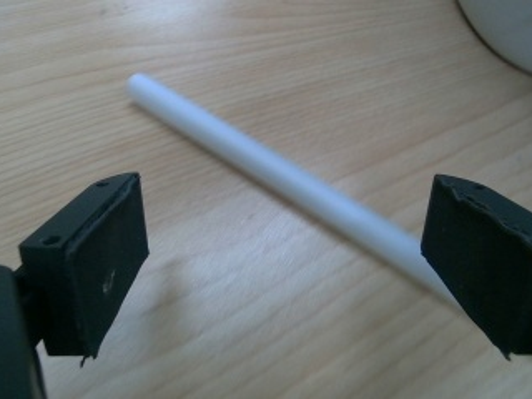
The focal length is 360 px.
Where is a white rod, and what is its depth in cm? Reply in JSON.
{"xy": [364, 226], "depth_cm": 13.3}
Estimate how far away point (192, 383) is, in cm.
11.1
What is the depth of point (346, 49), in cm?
17.8
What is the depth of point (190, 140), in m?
0.15
